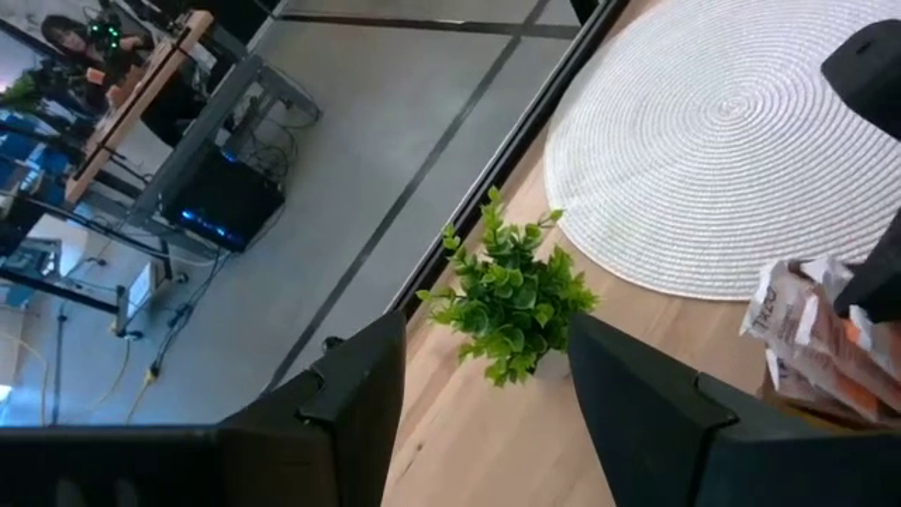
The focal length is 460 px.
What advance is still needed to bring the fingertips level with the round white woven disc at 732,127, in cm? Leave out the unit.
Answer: 32.4
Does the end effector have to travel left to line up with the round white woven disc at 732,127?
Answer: no
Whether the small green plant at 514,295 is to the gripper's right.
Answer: yes
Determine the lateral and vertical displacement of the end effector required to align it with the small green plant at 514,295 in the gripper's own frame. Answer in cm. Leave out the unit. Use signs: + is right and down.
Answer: [2.9, 7.1]
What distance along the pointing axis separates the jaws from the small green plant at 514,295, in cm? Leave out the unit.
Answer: 17.8
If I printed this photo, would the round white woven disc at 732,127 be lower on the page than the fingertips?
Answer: no
